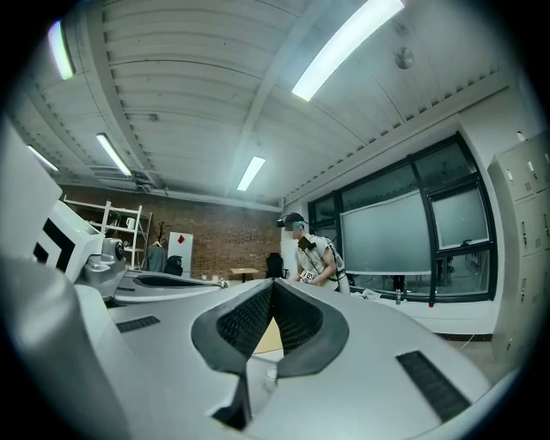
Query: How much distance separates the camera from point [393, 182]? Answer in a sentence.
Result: The distance from the camera to point [393, 182] is 171.2 cm.
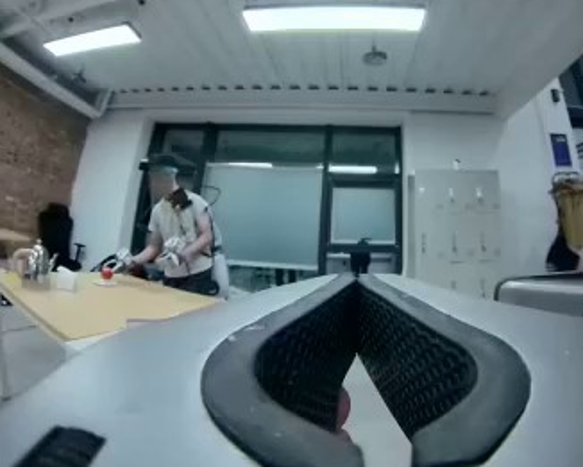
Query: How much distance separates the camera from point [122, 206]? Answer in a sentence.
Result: The distance from the camera to point [122, 206] is 343.6 cm.
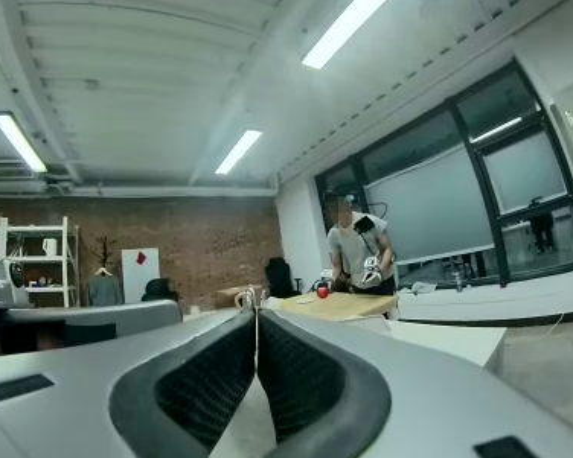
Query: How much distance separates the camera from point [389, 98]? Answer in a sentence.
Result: The distance from the camera to point [389, 98] is 252.0 cm.
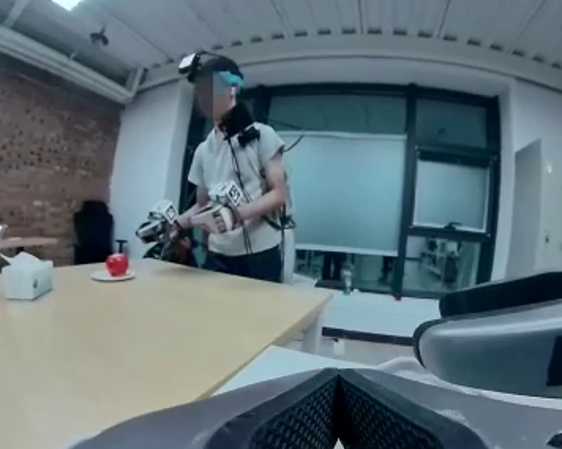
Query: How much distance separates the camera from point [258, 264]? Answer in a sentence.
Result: The distance from the camera to point [258, 264] is 103.9 cm.
